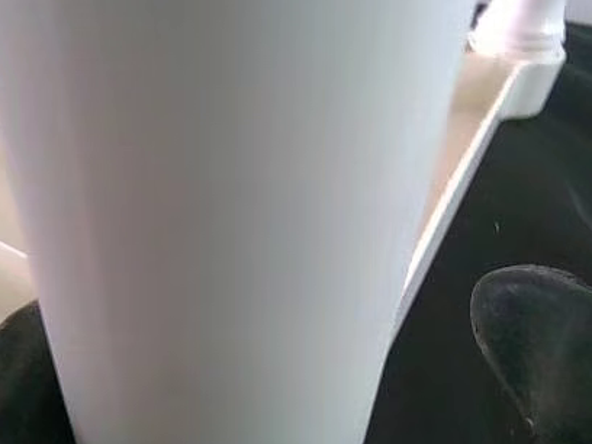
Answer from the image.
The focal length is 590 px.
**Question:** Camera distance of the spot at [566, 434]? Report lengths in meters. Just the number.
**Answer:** 0.074

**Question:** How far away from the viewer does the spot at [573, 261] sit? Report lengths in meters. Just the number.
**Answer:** 0.252

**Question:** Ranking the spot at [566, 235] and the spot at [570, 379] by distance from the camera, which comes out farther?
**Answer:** spot at [566, 235]

